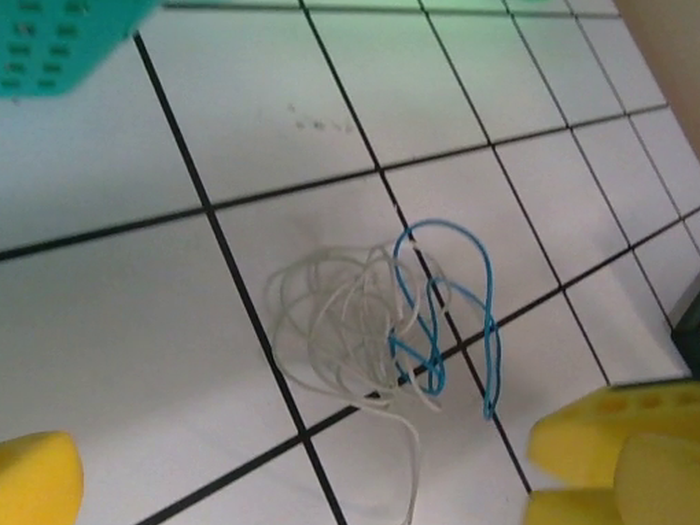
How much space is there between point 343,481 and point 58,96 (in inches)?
7.38

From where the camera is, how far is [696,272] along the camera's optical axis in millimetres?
440

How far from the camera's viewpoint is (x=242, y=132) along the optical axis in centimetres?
24.6

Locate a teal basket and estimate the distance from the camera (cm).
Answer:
(11, 29), 14.3 cm

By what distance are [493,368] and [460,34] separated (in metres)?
0.227

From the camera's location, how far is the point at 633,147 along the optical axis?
0.454 meters

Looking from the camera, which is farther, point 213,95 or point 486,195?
point 486,195

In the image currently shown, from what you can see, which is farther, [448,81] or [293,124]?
[448,81]

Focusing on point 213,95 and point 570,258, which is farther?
point 570,258

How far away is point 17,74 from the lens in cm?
17.2

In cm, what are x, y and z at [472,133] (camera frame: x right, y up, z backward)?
(7.7, 8.0, -34.0)

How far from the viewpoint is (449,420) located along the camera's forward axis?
25.5 cm

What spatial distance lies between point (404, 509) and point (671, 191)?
38.4 cm

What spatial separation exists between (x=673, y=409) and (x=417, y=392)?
10.6cm

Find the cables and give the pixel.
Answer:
(376,329)

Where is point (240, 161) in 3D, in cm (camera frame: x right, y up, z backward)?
(-4.9, 4.5, -24.0)

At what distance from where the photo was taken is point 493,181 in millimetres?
335

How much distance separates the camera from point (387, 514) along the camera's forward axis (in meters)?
0.222

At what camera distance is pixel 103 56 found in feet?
0.579
